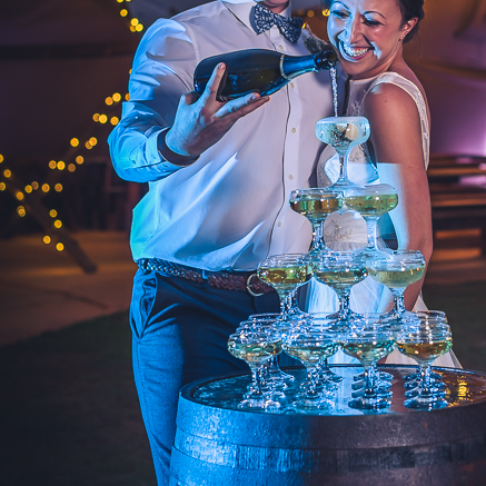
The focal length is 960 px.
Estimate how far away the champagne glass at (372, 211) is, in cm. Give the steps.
Endpoints: (370, 184), (370, 251)
Physical size ≈ 11.4 cm
Apparent size = 251 - 184 = 67 px
Depth = focal length × physical size / apparent size = 960 × 11.4 / 67 = 163.3 cm
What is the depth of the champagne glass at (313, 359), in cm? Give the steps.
Endpoints: (310, 326), (314, 409)
Physical size ≈ 13.8 cm
Apparent size = √((314 - 310)² + (409 - 326)²) = 83 px
Depth = focal length × physical size / apparent size = 960 × 13.8 / 83 = 159.6 cm
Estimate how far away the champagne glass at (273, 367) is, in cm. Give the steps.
Endpoints: (265, 313), (270, 391)
Physical size ≈ 13.4 cm
Apparent size = √((270 - 265)² + (391 - 313)²) = 78 px
Depth = focal length × physical size / apparent size = 960 × 13.4 / 78 = 164.9 cm
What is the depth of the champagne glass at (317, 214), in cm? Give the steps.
Endpoints: (315, 187), (315, 253)
Physical size ≈ 11.0 cm
Apparent size = 253 - 187 = 66 px
Depth = focal length × physical size / apparent size = 960 × 11.0 / 66 = 160.0 cm
